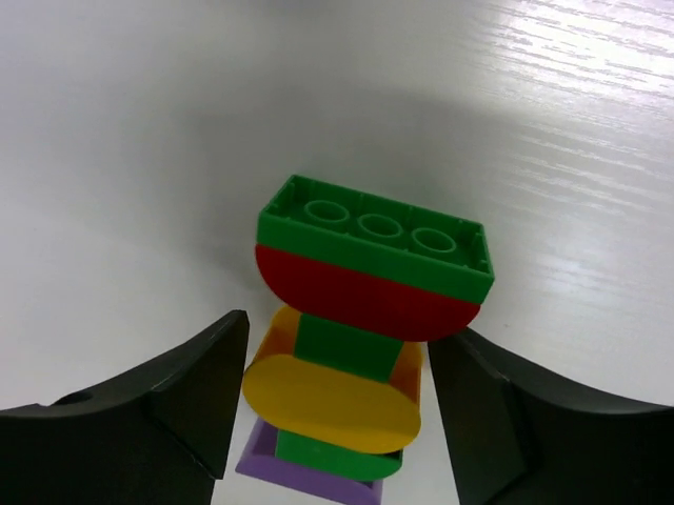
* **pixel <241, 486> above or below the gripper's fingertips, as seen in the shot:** below
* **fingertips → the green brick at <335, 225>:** 6 cm
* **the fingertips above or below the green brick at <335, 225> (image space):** below
